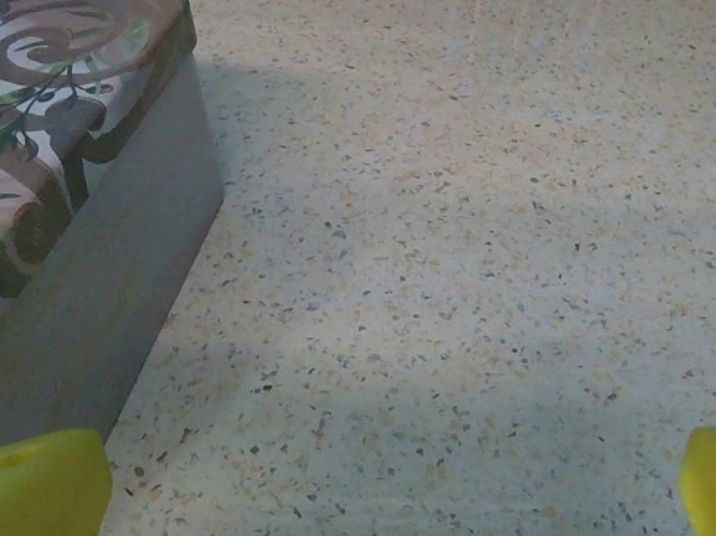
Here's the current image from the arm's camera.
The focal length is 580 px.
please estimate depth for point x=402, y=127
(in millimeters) Depth: 269mm.
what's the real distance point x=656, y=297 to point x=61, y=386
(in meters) Close to 0.196m.
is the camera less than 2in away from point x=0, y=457 no
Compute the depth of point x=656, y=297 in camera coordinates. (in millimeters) Point x=656, y=297 sits about 210mm away.
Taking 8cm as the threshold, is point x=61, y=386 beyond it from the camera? yes
